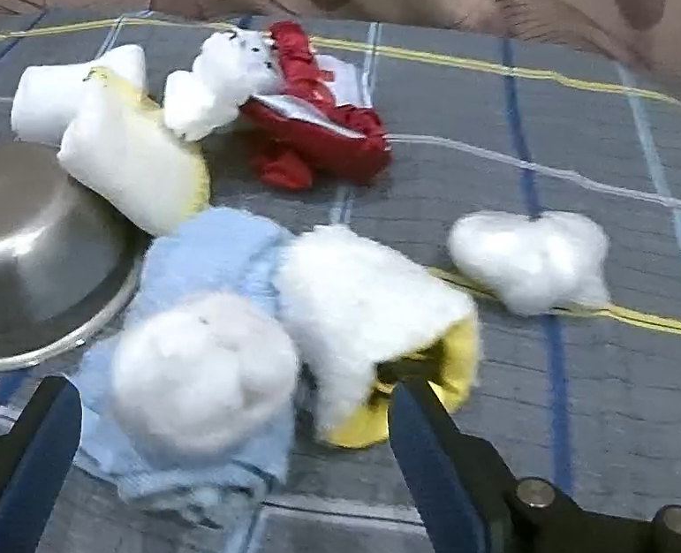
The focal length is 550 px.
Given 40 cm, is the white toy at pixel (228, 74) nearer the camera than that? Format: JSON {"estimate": true}
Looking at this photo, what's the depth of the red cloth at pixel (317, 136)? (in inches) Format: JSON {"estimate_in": 10}
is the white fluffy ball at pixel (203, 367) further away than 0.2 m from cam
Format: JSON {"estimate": false}
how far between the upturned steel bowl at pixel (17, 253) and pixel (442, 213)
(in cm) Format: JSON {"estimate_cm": 20}
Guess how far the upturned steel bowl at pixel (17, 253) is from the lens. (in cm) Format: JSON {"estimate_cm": 18}
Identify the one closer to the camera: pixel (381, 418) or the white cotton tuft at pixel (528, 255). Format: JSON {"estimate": "pixel (381, 418)"}
